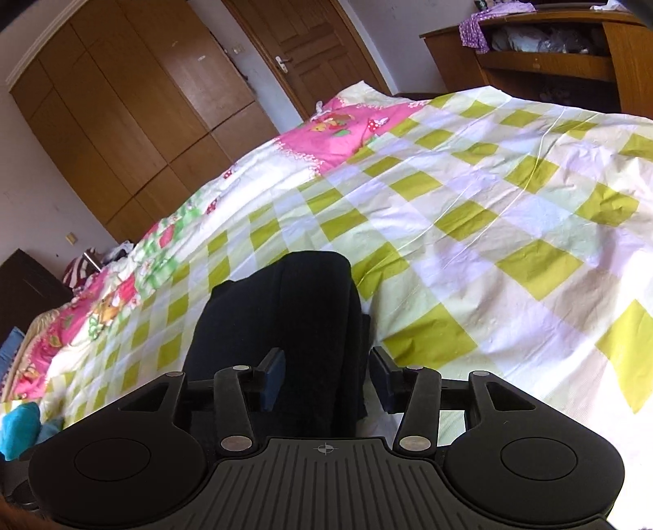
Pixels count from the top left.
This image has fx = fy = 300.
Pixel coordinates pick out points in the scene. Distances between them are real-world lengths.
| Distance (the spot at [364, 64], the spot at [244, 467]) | 124.2 inches. |
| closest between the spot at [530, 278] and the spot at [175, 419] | The spot at [175, 419]. |
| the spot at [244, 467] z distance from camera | 1.9 inches. |
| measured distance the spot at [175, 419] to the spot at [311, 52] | 118.5 inches. |
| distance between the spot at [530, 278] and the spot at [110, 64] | 106.6 inches. |
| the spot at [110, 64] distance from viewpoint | 54.8 inches. |
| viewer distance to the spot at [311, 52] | 86.7 inches. |
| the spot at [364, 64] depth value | 93.1 inches. |
